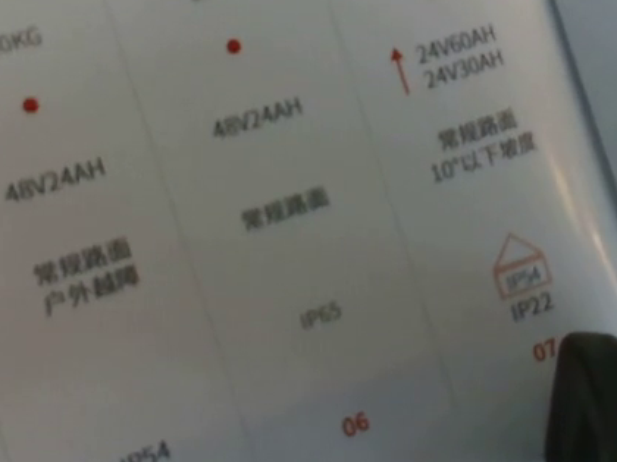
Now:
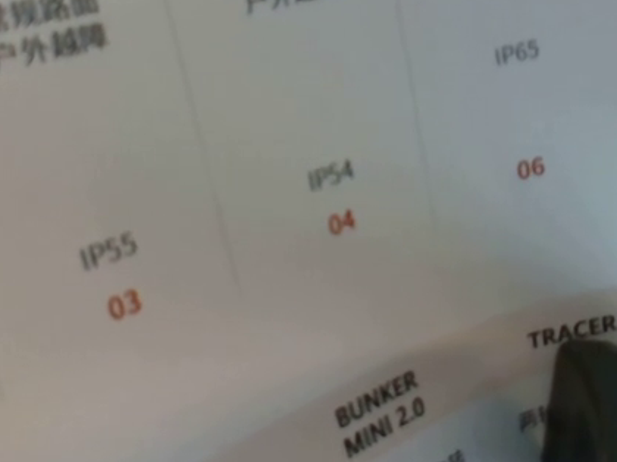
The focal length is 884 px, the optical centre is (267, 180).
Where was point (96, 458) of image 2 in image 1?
out of view
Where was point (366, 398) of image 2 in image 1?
out of view
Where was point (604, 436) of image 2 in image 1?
on the gripper
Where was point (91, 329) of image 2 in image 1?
out of view
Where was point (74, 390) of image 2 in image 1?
out of view
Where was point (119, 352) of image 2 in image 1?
out of view
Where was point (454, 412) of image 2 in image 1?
out of view
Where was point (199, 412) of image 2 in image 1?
out of view
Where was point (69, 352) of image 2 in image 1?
out of view
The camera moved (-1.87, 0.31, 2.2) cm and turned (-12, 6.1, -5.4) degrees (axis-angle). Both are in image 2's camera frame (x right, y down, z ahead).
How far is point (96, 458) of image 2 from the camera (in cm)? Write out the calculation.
In image 1: out of view, so can't triangulate
Depth by eye ≈ 12.8 cm
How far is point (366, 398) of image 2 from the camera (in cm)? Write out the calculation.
In image 1: out of view, so can't triangulate
Depth by eye ≈ 14.7 cm
